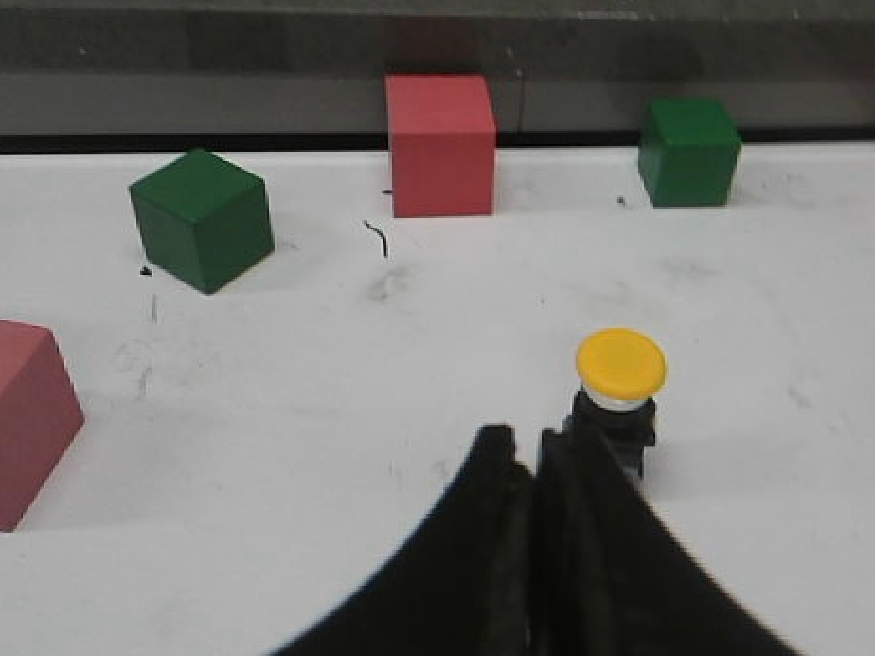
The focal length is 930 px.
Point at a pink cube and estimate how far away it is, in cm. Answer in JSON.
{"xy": [10, 410], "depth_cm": 36.2}
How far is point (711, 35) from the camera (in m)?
0.576
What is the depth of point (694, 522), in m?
0.409
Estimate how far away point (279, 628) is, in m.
0.354
